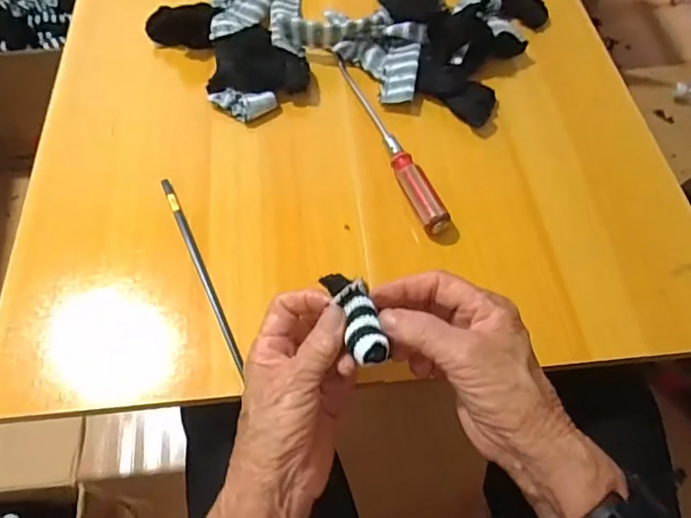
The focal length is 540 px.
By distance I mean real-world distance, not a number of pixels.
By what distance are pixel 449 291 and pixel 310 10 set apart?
44.6cm

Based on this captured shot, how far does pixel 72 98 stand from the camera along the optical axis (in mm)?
547

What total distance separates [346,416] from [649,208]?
588 millimetres

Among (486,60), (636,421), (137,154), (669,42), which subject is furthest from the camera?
(669,42)

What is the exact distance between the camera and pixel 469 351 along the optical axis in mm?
298

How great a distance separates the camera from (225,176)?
1.619 feet

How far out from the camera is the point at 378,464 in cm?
87.5

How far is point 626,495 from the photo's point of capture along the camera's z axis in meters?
0.282

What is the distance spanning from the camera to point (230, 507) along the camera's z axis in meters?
0.294

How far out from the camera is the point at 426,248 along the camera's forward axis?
1.504ft

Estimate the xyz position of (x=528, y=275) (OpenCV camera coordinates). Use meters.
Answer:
(0.153, 0.013, 0.448)

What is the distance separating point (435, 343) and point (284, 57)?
1.204 ft

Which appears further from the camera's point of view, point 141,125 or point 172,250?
point 141,125

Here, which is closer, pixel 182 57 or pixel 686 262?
pixel 686 262

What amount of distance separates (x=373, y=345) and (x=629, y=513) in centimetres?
15.8

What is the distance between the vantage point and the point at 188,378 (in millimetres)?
402

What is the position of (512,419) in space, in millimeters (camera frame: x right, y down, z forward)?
(90, 87, 288)

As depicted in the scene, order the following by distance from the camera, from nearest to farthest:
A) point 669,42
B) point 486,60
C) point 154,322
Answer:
1. point 154,322
2. point 486,60
3. point 669,42

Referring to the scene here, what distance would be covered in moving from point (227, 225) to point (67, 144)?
0.189m

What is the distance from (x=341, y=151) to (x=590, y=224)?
0.235 m

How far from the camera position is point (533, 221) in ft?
1.556

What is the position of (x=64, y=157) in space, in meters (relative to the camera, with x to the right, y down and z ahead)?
(-0.265, -0.095, 0.505)

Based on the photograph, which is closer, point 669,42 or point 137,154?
point 137,154
